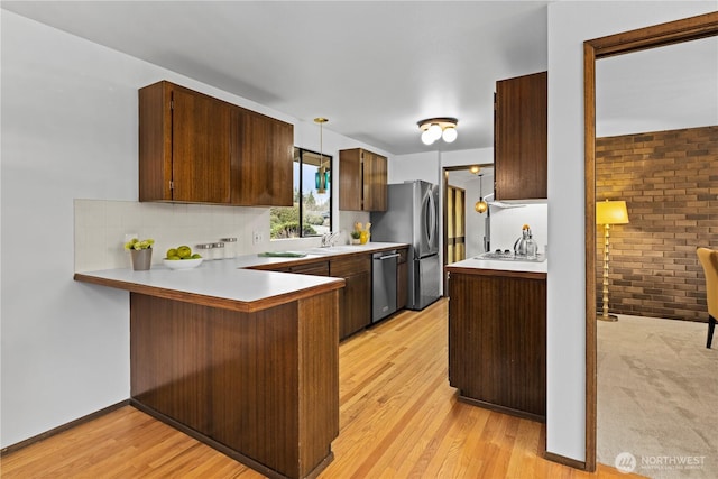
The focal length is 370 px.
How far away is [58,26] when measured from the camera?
6.95 ft

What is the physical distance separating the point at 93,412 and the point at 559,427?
2730 mm

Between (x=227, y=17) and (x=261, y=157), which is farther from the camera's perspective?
(x=261, y=157)

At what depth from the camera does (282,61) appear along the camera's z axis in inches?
101

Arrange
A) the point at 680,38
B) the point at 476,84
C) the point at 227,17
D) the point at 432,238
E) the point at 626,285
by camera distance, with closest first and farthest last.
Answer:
the point at 680,38
the point at 227,17
the point at 626,285
the point at 476,84
the point at 432,238

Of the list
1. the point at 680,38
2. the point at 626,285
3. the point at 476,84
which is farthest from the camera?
the point at 476,84

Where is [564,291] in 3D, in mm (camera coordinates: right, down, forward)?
(1024, 257, 1828)

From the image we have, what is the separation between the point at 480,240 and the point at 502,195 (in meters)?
6.54

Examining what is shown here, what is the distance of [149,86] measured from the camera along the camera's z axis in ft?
8.04

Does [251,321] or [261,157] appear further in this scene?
[261,157]

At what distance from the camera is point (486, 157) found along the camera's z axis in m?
5.46

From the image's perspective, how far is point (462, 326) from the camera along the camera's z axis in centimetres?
248

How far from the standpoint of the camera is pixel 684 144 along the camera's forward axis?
7.24 ft

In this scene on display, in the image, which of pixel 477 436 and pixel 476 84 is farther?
pixel 476 84

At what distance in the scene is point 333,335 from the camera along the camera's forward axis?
1888mm

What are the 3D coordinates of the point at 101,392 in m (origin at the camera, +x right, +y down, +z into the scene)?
(-1.66, 0.98, 2.37)

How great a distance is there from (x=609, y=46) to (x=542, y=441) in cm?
203

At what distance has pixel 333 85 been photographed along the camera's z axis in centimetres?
304

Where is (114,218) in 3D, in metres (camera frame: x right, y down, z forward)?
(-1.61, -0.14, 2.42)

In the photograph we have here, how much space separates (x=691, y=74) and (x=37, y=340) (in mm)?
4234

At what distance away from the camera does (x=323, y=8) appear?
1939 millimetres

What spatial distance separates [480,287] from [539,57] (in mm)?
1639

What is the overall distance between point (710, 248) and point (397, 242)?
11.1 feet
